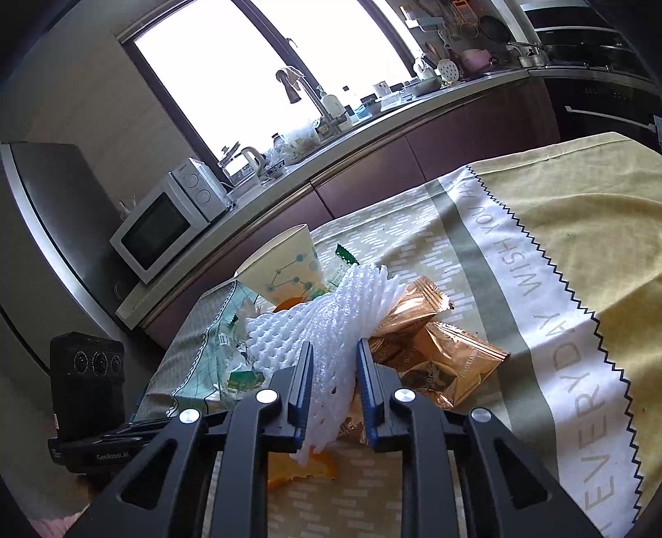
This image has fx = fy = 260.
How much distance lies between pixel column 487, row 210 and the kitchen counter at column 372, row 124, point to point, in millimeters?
568mm
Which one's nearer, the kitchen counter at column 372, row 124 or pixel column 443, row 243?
Pixel column 443, row 243
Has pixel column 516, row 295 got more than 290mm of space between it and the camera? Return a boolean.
False
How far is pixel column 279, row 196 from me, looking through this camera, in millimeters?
646mm
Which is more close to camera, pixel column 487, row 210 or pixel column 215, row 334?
Pixel column 487, row 210
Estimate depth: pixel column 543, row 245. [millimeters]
156mm
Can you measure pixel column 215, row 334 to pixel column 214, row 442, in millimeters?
314mm
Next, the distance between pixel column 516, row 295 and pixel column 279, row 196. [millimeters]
622mm
